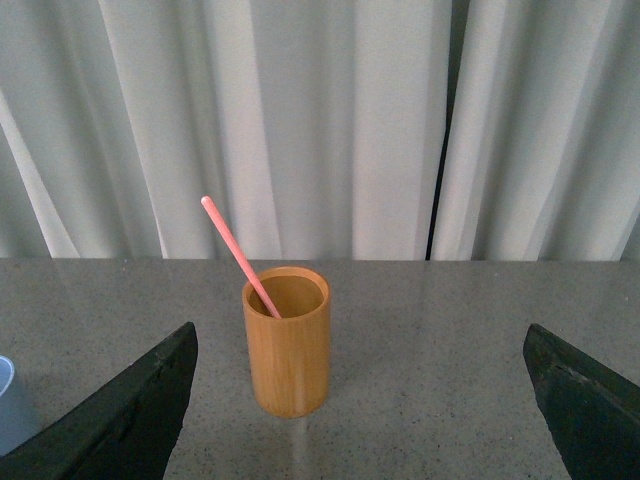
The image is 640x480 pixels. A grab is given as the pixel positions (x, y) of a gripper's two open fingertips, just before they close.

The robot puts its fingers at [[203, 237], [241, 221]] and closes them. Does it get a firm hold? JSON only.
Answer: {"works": false, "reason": "off_balance"}

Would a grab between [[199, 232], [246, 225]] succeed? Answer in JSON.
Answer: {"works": true}

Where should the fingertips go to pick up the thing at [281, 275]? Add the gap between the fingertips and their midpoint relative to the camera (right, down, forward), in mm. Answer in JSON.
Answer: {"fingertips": [[188, 227], [283, 228]], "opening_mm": 85, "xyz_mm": [-74, -15, 350]}

